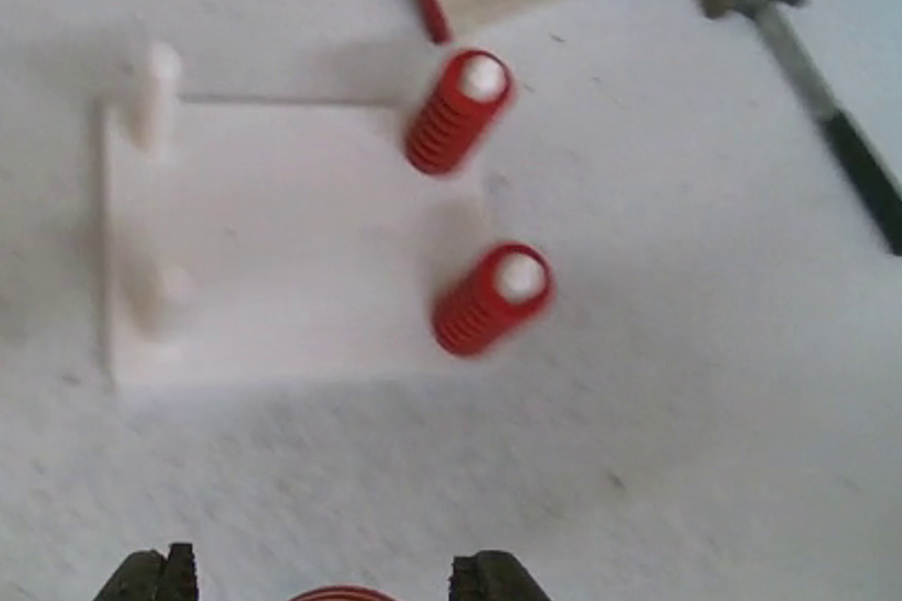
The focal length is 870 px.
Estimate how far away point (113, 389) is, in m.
0.331
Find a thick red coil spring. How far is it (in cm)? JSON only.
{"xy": [509, 288], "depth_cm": 29.9}
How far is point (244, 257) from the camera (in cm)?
34.9
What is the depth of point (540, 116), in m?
0.415
